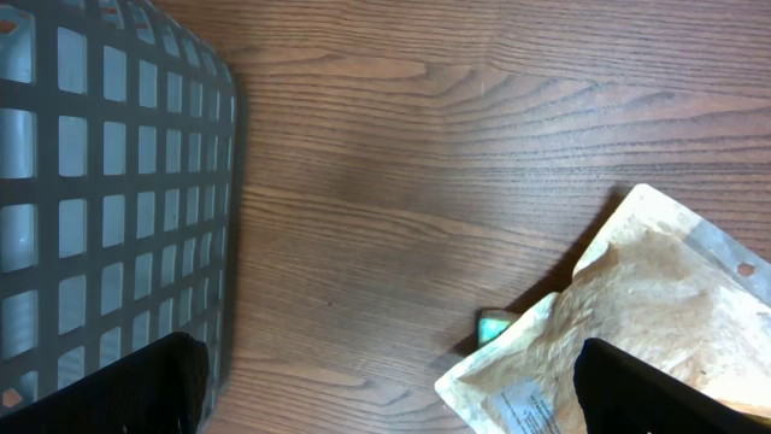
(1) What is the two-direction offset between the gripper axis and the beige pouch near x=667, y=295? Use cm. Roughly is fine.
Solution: 17 cm right, then 7 cm down.
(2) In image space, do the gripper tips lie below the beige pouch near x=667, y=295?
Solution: Yes.
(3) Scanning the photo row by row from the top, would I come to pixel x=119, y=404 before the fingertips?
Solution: No.
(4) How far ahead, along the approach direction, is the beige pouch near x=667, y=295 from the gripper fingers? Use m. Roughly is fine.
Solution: 0.12 m.
